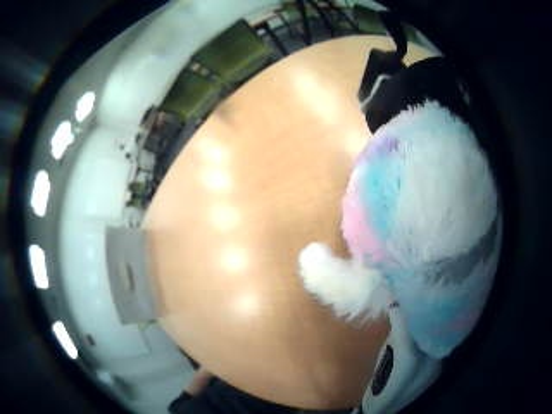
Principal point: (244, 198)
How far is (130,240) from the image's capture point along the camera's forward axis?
35.1 cm
